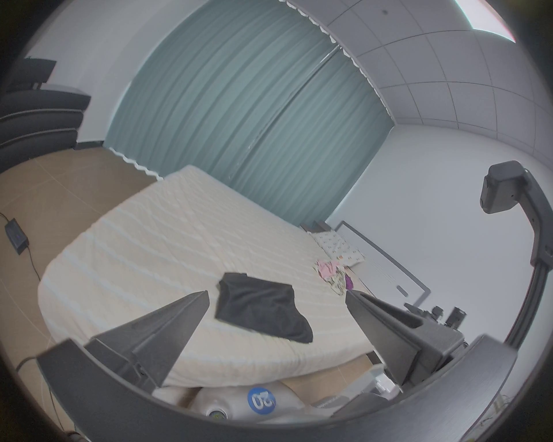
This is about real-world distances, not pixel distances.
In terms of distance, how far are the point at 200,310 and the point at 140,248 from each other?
370 mm

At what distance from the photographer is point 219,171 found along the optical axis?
1.658 metres

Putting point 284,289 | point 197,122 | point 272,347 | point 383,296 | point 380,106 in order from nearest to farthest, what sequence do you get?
point 272,347 → point 284,289 → point 383,296 → point 197,122 → point 380,106

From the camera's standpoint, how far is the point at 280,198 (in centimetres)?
205.0

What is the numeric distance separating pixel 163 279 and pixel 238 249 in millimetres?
357

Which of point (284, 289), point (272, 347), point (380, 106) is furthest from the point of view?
point (380, 106)

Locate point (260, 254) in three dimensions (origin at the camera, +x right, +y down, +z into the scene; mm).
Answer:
(-77, 163, 724)

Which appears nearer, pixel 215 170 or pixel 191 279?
pixel 191 279

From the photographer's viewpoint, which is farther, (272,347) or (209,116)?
(209,116)

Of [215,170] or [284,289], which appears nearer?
[284,289]

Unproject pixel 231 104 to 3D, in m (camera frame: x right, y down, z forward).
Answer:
(-0.496, -1.298, 1.364)

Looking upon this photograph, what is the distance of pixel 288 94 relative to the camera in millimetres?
1443

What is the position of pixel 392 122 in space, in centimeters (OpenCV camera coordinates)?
(208.2, -175.9, 192.9)

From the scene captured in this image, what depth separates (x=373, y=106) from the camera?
1.732 meters

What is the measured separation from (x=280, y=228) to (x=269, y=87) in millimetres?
1609

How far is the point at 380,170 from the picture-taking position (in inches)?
76.53

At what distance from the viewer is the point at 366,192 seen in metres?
2.015

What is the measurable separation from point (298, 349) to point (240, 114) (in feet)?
6.497

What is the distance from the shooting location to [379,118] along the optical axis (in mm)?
1847

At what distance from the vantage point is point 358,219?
194.6cm

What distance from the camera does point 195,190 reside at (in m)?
0.839

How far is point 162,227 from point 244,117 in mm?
1594

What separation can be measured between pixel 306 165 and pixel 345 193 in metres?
0.903
